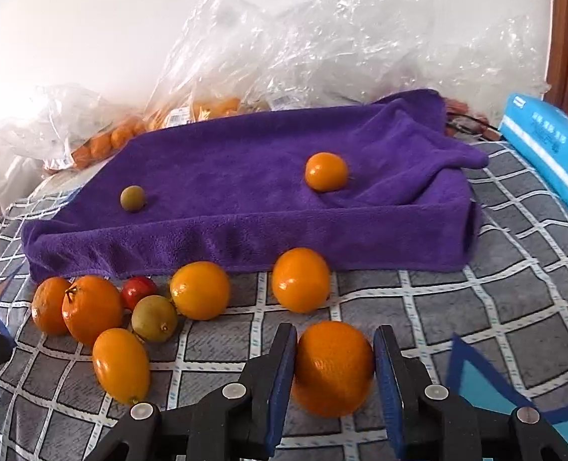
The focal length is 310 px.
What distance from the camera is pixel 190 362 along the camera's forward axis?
14.6cm

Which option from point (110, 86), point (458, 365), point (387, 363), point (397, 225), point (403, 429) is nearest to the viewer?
point (403, 429)

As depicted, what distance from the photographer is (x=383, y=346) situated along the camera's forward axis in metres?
0.097

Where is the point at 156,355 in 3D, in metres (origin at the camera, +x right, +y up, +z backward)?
(-0.074, -0.067, -0.153)

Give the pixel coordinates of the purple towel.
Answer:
(249, 214)

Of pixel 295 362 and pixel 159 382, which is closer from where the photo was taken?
pixel 295 362

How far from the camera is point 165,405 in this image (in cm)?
12.7

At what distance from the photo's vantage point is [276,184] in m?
0.259

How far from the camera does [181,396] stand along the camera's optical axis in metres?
0.131

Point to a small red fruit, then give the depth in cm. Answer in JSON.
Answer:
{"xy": [139, 290], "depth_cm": 16.9}

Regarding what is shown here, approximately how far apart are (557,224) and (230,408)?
244mm

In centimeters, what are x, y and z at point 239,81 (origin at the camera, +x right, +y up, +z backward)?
(-7.0, 21.4, -40.7)

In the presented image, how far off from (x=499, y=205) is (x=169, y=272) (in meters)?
0.257

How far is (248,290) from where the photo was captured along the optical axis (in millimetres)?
181

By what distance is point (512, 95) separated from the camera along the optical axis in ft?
0.821

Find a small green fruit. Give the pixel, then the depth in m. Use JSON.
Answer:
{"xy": [132, 198], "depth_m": 0.261}

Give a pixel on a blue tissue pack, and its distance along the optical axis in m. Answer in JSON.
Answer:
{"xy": [565, 154], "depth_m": 0.181}

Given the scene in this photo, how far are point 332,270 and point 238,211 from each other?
96mm

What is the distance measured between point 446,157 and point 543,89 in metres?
0.328

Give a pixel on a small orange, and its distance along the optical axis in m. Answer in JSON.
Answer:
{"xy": [326, 171], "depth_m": 0.231}

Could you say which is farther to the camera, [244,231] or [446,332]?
[244,231]

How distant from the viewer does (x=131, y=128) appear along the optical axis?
45.6cm
